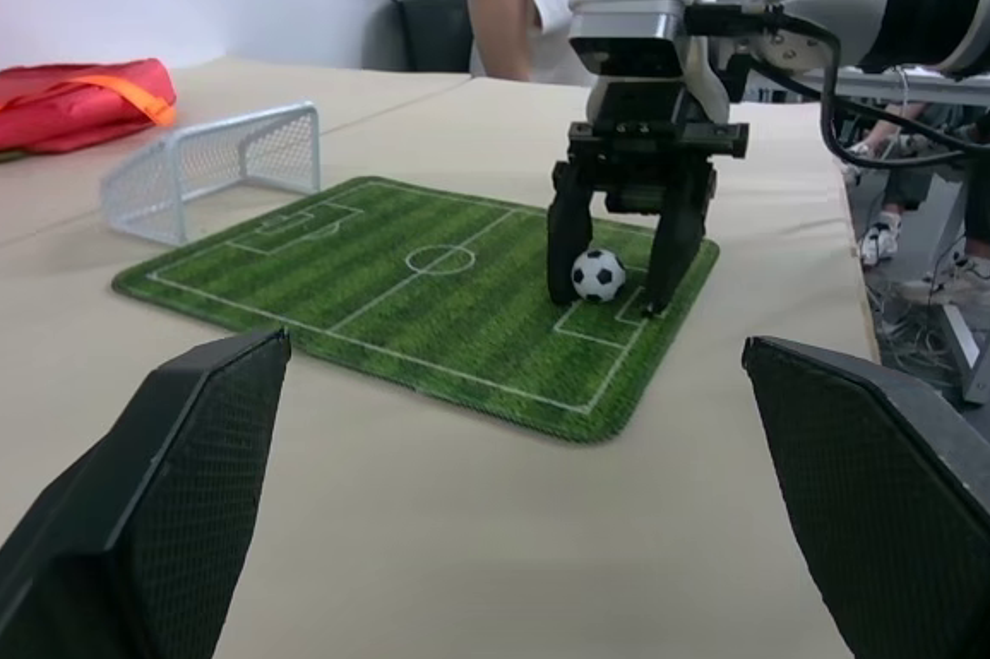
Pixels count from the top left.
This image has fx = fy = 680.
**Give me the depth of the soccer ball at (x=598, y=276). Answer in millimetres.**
283 millimetres.

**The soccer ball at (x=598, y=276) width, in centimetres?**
2 centimetres.

